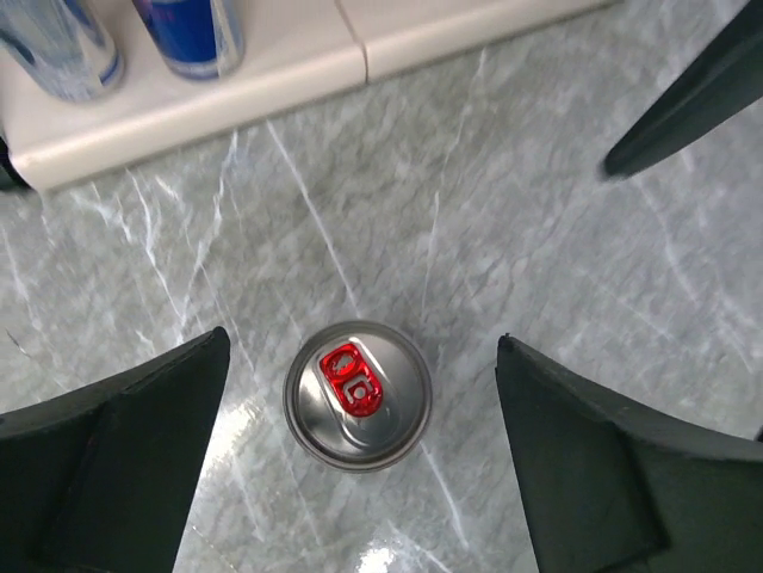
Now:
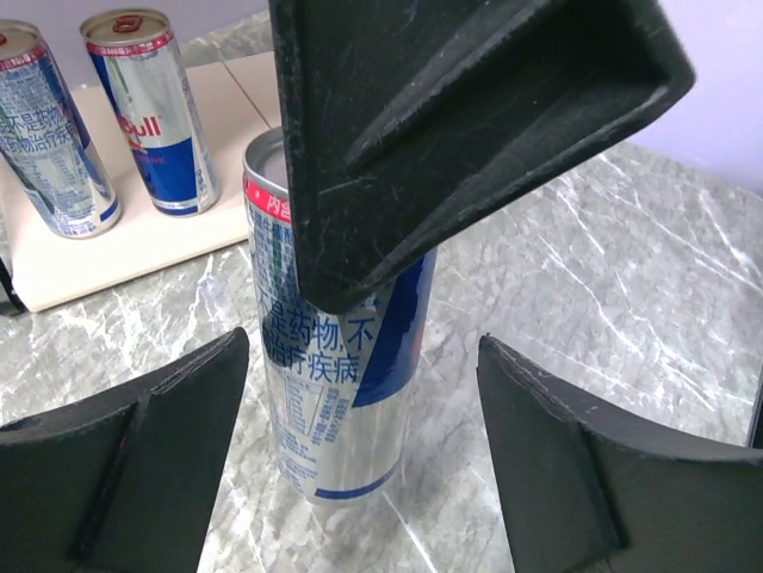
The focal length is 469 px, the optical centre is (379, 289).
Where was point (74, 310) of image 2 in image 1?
[86, 191]
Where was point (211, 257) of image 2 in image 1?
[235, 134]
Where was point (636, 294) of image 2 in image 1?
[713, 230]
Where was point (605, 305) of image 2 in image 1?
[674, 240]
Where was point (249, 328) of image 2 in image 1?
[280, 232]
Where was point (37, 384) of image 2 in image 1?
[60, 278]
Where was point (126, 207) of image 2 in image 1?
[130, 61]
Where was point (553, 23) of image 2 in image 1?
moved
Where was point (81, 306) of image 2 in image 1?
[93, 186]
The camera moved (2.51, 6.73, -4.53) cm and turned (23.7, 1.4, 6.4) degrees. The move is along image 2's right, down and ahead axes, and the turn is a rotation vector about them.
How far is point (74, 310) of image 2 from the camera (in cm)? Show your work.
Match in image 1: (86, 191)
Lens distortion: small
Without the rotation = (86, 191) rotated by (-23.7, -1.4, -6.4) degrees = (67, 423)
Parallax in y = 423 − 310 = 113 px
Pixels from centre = 423 − 289 = 134 px
Depth = (focal length × move down − pixels from centre × move ahead) / parallax = (469 × 6.73 − 134 × (-4.53)) / 113 = (3156.37 − (-607.02)) / 113 = 3763.39 / 113 = 33.3 cm
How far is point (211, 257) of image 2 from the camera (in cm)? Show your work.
Match in image 1: (235, 134)
Lens distortion: small
Without the rotation = (235, 134) rotated by (-23.7, -1.4, -6.4) degrees = (223, 350)
Parallax in y = 350 − 257 = 93 px
Pixels from centre = 350 − 289 = 61 px
Depth = (focal length × move down − pixels from centre × move ahead) / parallax = (469 × 6.73 − 61 × (-4.53)) / 93 = (3156.37 − (-276.33)) / 93 = 3432.7 / 93 = 36.9 cm
